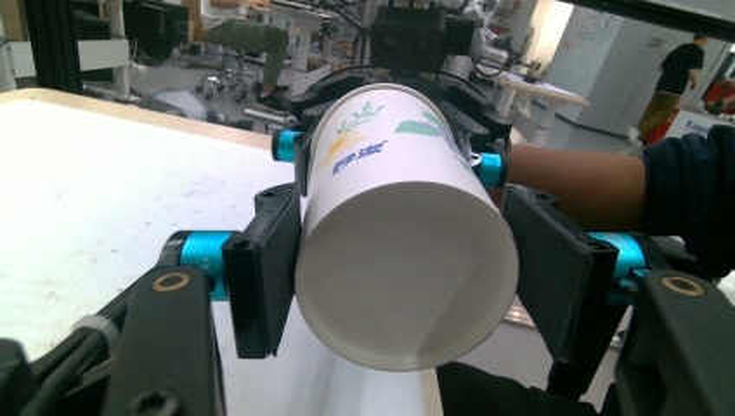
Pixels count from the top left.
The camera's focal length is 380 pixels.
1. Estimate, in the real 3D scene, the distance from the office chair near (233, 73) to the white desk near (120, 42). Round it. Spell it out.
one hundred twelve centimetres
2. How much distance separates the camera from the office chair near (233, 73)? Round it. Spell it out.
three hundred twenty-five centimetres
